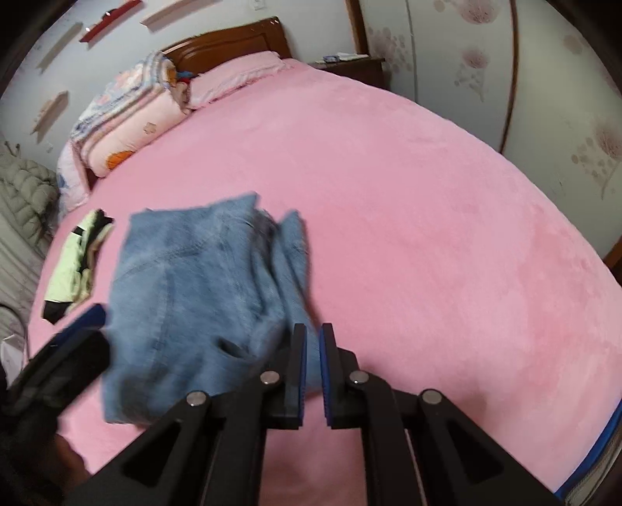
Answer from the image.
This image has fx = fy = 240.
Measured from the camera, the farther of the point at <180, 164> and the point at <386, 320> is the point at <180, 164>.
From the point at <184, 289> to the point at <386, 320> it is 19.8 cm.
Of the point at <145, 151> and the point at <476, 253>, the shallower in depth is the point at <476, 253>.
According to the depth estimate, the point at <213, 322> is 21.9 cm from the camera.
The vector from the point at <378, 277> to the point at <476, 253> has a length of 11.6 cm.
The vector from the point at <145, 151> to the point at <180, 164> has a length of 57.2 cm.
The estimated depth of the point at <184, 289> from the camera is 21.6 cm.
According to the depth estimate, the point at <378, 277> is 22.9 cm from the camera.
